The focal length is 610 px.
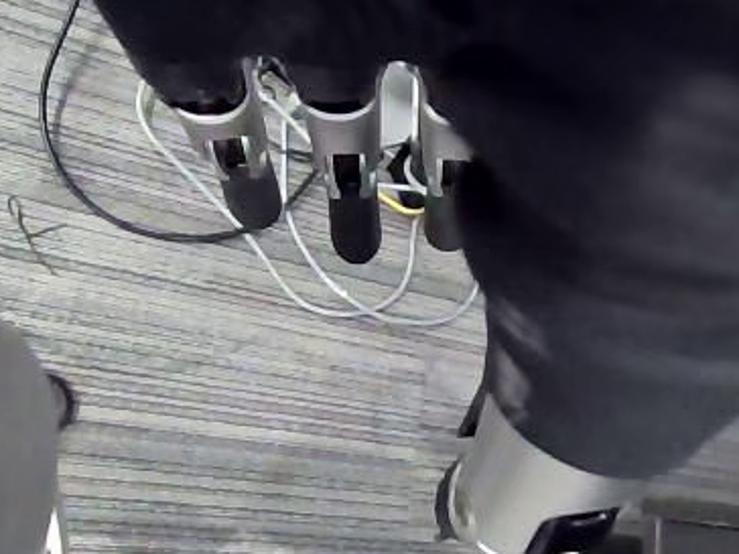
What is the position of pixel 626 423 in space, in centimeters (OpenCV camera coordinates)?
(3.6, 2.0, 8.1)

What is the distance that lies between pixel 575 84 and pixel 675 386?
0.135 feet

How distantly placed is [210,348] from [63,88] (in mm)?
258

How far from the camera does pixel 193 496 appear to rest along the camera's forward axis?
53.9 cm

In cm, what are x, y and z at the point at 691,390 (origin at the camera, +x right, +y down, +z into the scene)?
(3.9, 1.4, 7.0)

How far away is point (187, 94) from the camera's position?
11.6 centimetres

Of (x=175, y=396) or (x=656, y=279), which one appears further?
(x=175, y=396)

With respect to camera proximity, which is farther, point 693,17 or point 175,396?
point 175,396

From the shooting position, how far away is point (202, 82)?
11.0 cm

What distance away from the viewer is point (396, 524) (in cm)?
59.7

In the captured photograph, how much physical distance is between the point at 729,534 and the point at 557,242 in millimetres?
427

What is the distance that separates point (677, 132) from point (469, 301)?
64.9 cm

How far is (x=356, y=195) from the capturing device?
0.543ft

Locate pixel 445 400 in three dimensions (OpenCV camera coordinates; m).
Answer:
(0.083, 0.136, 0.651)

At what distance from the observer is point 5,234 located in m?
0.537

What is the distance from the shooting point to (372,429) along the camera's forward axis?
612 mm

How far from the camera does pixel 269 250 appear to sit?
0.618 meters

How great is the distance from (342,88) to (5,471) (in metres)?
0.114

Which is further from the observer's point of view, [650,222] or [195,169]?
[195,169]

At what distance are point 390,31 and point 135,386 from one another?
0.537 meters

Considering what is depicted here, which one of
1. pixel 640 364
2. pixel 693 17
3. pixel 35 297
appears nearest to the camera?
pixel 693 17

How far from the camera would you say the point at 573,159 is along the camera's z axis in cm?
5.3

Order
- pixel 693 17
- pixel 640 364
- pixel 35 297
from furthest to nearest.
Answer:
pixel 35 297, pixel 640 364, pixel 693 17
